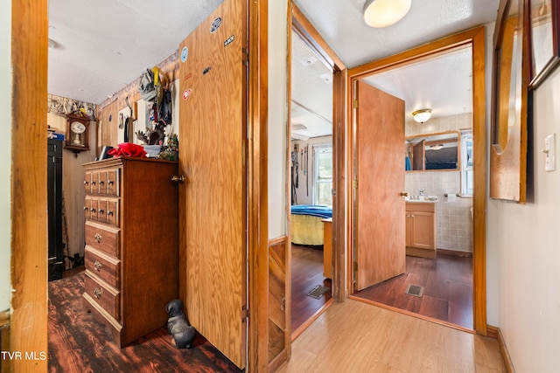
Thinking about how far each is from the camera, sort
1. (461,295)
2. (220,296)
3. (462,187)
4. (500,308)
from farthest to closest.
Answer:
1. (462,187)
2. (461,295)
3. (500,308)
4. (220,296)

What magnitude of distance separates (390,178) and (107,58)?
3.20 metres

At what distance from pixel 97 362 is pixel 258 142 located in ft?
5.30

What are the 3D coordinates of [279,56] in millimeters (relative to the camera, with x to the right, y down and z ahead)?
(-3, -794, 1355)

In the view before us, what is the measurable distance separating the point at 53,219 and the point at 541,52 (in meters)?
3.92

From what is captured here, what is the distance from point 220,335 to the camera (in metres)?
1.32

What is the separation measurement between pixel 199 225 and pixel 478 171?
2083 millimetres

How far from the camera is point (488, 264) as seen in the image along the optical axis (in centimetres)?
165

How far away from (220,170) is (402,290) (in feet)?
7.41

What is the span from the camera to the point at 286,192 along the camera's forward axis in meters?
1.42

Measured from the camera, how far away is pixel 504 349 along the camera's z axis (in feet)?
4.57

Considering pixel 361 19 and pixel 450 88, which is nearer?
pixel 361 19

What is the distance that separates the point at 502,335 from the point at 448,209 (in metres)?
2.62

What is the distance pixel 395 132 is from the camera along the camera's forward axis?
2.64 meters

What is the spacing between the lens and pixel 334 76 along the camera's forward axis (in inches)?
87.5

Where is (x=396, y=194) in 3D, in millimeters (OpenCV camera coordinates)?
(1385, 93, 2637)

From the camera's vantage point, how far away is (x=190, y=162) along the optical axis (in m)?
1.58

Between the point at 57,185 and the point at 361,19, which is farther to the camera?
the point at 57,185

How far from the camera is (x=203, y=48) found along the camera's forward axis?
1452mm

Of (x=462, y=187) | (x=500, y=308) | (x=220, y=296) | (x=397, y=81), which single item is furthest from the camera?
(x=462, y=187)

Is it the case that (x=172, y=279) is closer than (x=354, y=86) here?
Yes

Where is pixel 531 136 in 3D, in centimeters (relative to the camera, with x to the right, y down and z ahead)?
(105, -21, 93)

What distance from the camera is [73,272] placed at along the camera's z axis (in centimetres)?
266
